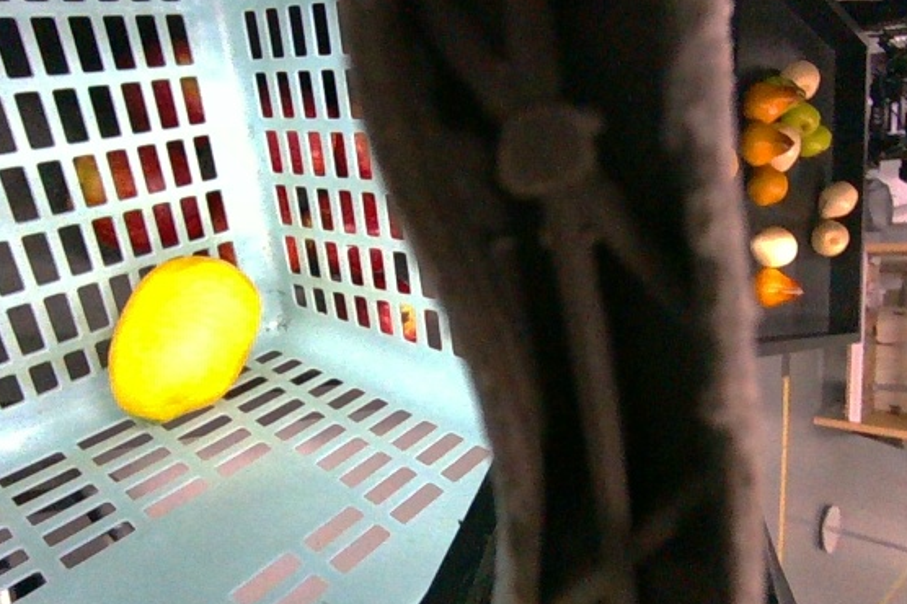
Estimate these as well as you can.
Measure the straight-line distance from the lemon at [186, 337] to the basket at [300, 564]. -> It's about 11.8 centimetres.
